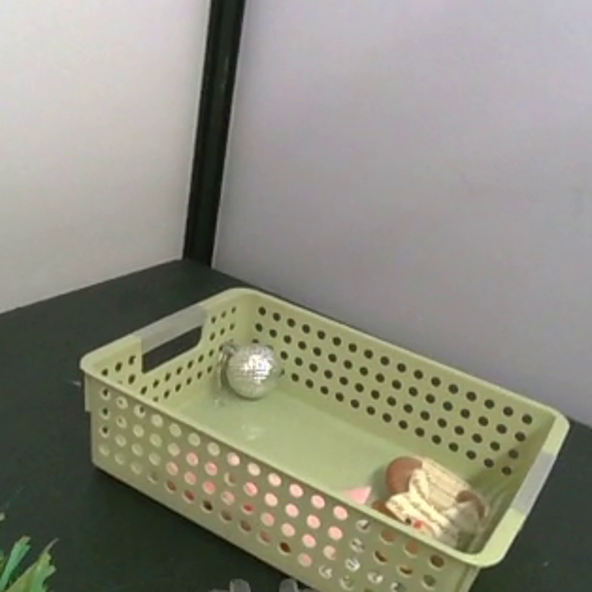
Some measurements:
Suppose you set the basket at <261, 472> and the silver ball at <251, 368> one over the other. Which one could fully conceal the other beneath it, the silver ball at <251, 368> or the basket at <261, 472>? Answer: the basket
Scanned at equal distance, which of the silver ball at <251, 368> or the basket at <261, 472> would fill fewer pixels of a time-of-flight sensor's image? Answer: the silver ball
